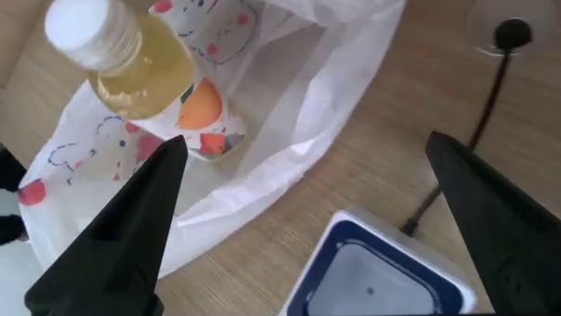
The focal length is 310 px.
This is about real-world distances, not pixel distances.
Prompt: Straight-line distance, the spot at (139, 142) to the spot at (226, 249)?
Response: 15.2 cm.

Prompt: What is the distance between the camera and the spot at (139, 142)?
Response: 32.8 cm.

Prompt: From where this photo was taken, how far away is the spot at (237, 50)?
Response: 30.0 cm.

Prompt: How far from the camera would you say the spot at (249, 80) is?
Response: 29.2 cm.

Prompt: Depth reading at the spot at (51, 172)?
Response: 28.2 cm.

